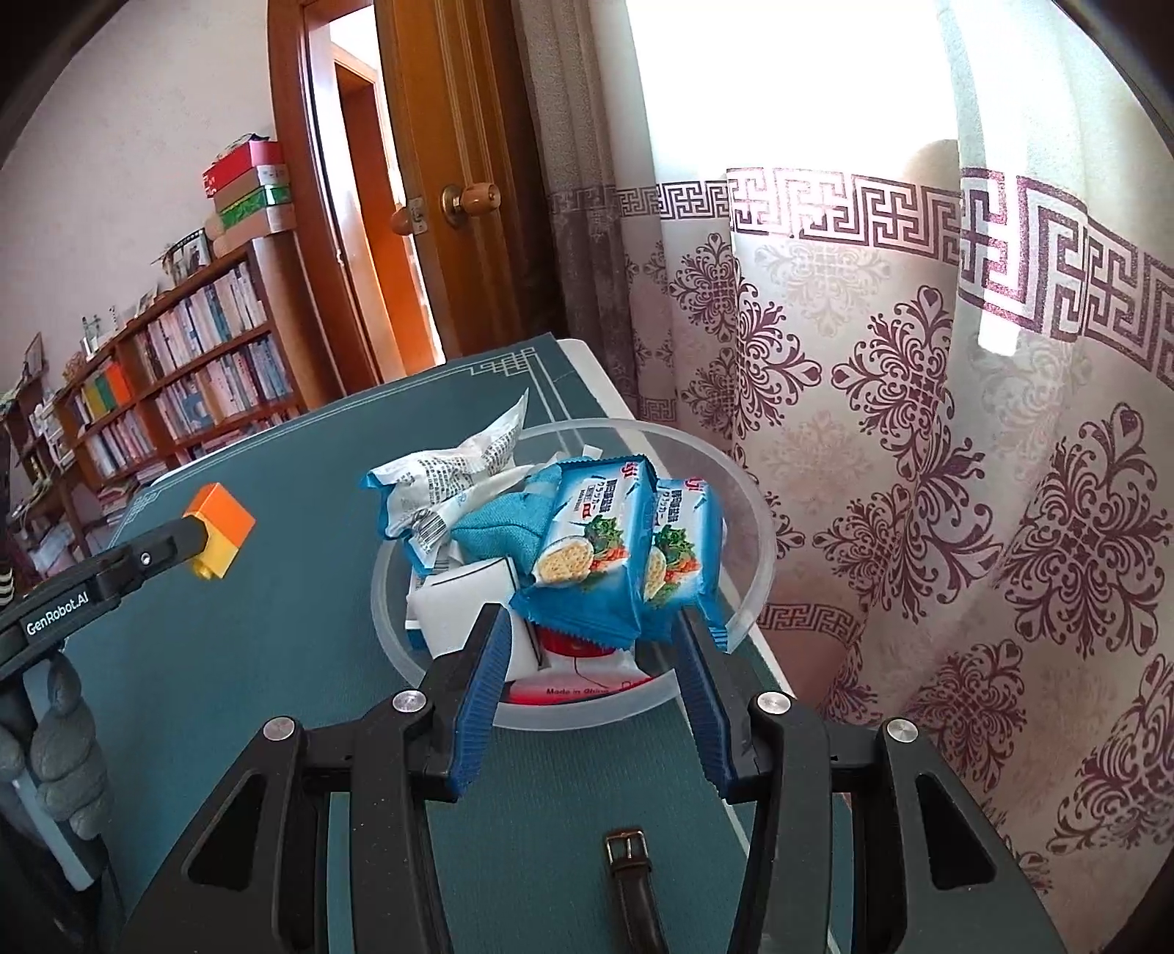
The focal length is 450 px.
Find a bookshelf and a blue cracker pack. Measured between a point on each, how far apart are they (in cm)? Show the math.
Bookshelf: pixel (226, 356), depth ≈ 107.7 cm
Blue cracker pack: pixel (585, 591), depth ≈ 17.3 cm
Offset in the image plane ≈ 128.9 cm
Depth offset = 107.7 − 17.3 = 90.4 cm
Distance = √(offset in the image plane² + depth offset²) = √(128.9² + 90.4²) = 157.4 cm
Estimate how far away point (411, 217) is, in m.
0.53
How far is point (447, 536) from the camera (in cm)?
23.0
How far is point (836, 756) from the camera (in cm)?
6.2
